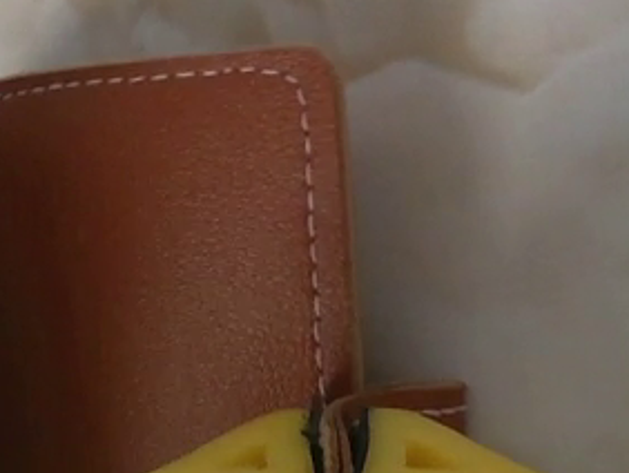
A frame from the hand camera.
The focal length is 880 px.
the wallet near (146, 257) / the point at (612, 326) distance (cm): 5.9
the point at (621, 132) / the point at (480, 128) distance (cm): 1.7
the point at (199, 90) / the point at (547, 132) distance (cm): 4.4
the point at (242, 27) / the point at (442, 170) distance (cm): 3.8
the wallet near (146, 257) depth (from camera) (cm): 11.6
